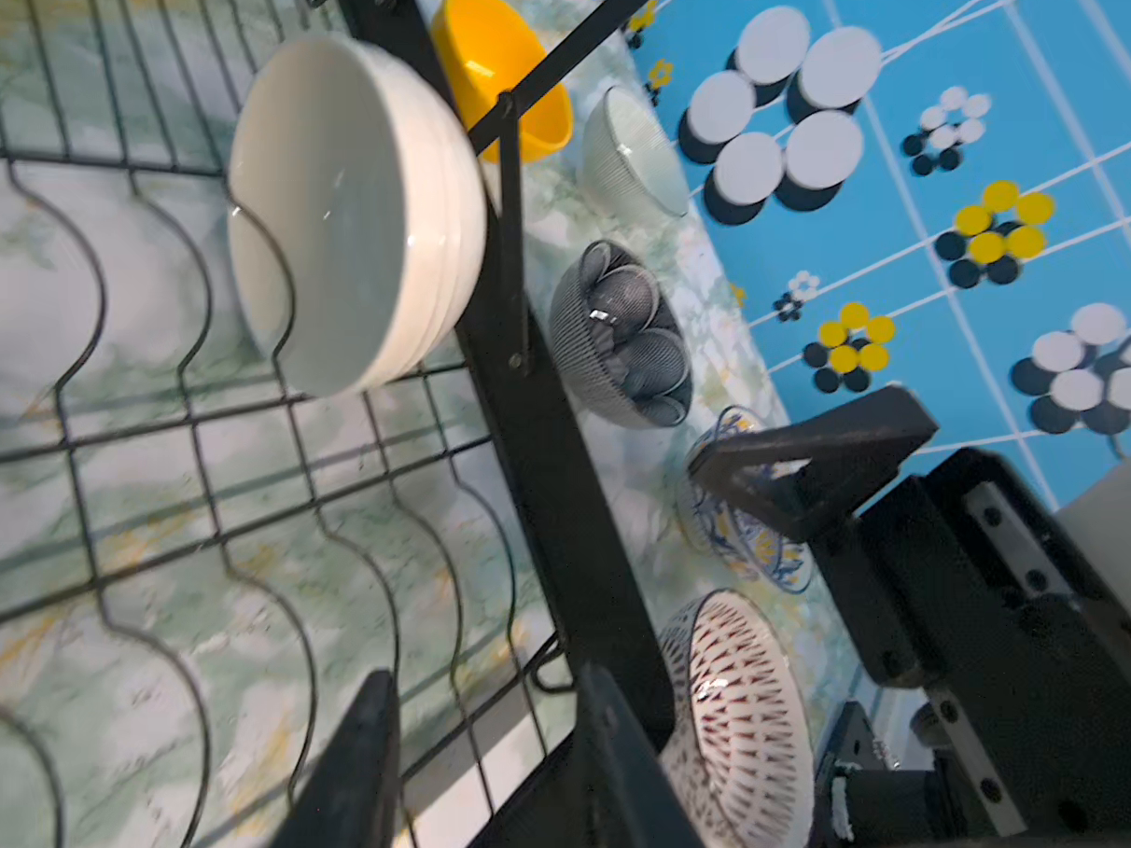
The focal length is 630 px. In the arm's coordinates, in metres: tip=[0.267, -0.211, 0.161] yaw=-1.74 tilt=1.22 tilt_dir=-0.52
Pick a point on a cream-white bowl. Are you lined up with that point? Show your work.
Cream-white bowl: pixel (635, 185)
Spot straight below the gripper: (137, 758)
Error right in the image ≈ 0.237 m
Error up in the image ≈ 0.353 m
Image right, in the arm's axes = (cos(yaw), sin(yaw)) = (cos(-1.74), sin(-1.74)) = (-0.168, -0.986)
Image up, in the arm's axes = (-sin(yaw), cos(yaw)) = (0.986, -0.168)
Move = error right × image right + error up × image up = 0.237 × (-0.168, -0.986) + 0.353 × (0.986, -0.168) = (0.308, -0.293) m
New position = tip + move = (0.267, -0.211) + (0.308, -0.293) = (0.575, -0.504) m
Length of the move = √(0.308² + (-0.293)²) = 0.425 m
Lined up (within 0.02 m)? 0.425 ≥ 0.02, so no
